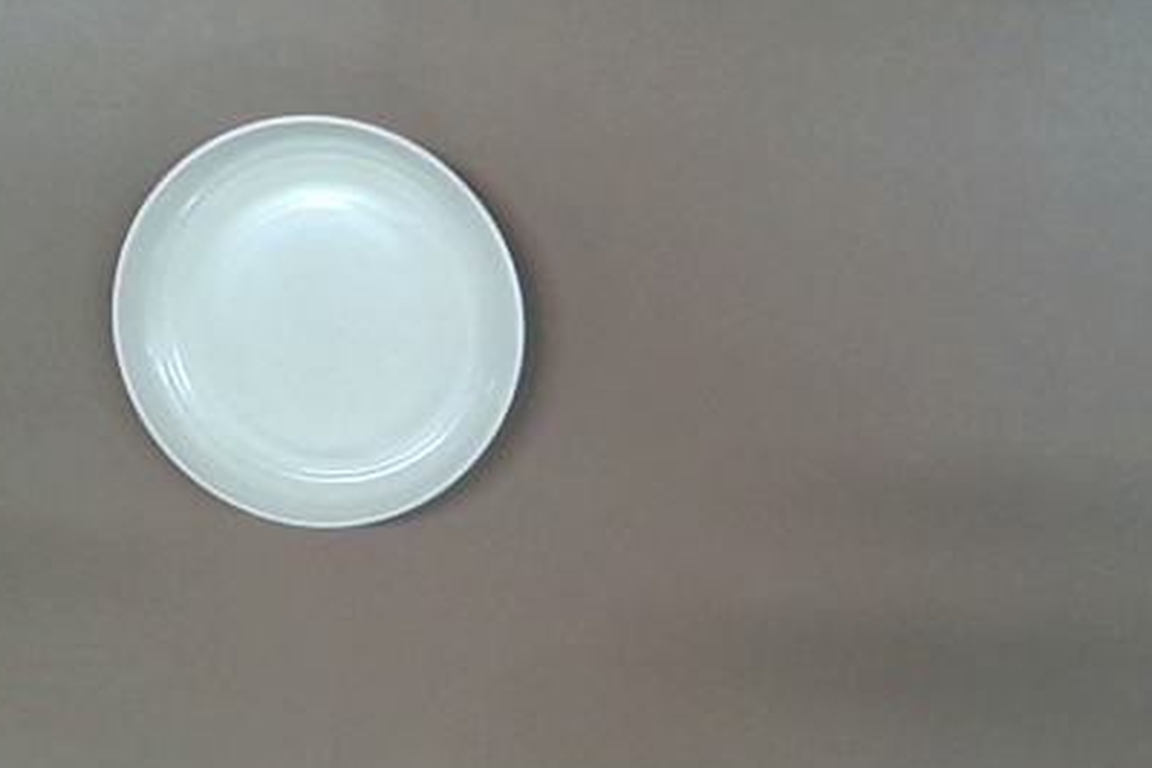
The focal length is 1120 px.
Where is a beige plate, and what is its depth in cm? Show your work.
Position in the image: (319, 362)
Endpoints: (114, 321), (526, 321)
Apparent size = 526 - 114 = 412 px
True size: about 20.1 cm
Distance from the camera = focal length * true size / apparent size = 1120 * 20.1 / 412 = 54.6 cm
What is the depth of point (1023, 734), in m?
0.595
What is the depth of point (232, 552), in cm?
59.2
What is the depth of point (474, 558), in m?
0.586
